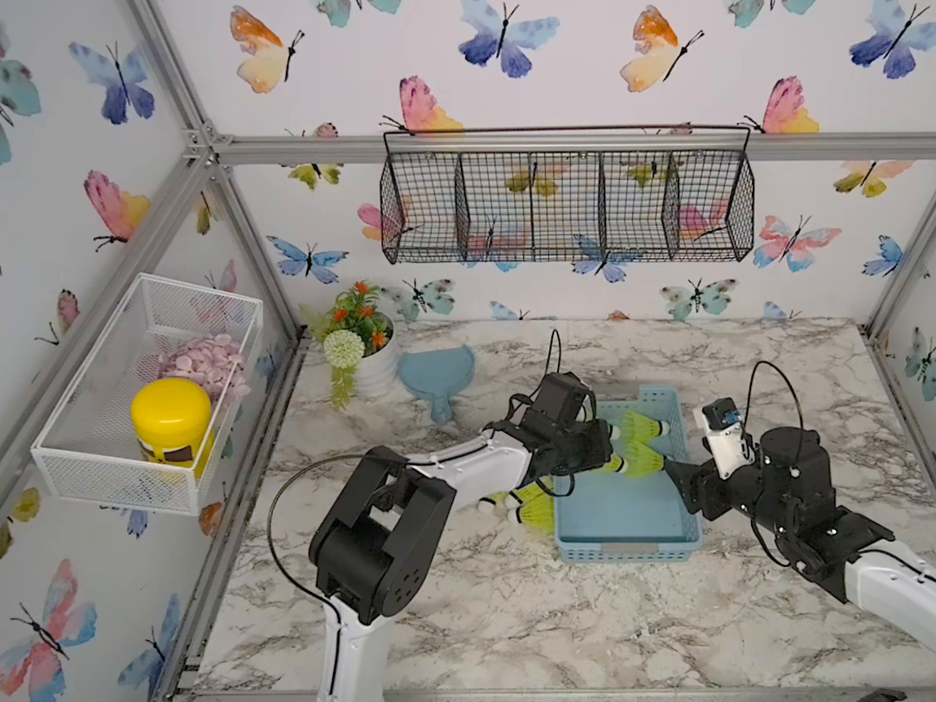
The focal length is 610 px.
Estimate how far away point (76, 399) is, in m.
0.643
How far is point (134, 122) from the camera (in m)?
0.824
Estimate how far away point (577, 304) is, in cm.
122.5
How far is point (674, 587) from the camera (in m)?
0.901
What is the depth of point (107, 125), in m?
0.791
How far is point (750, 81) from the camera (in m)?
0.900
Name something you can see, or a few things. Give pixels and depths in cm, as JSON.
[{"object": "pink flower bundle", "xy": [217, 361], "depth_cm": 70.5}, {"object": "yellow lidded jar", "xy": [170, 418], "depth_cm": 64.1}, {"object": "white pot with artificial plant", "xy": [356, 337], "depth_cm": 101.5}]
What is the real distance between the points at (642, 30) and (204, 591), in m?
1.050
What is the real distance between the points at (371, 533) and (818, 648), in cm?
64.8
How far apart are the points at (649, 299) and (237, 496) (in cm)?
83.8
